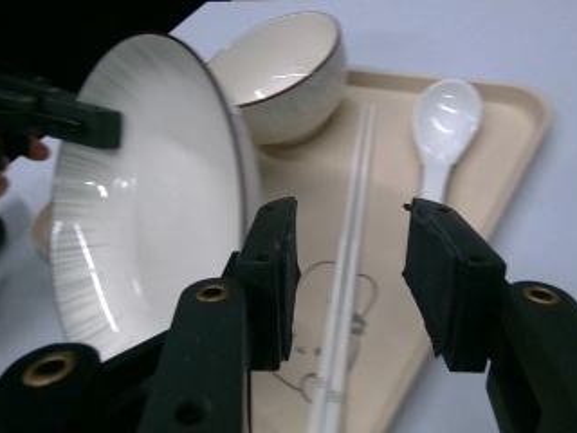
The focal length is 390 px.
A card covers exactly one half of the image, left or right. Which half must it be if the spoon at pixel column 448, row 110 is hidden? Right
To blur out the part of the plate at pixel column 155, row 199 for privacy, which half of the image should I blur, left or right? Left
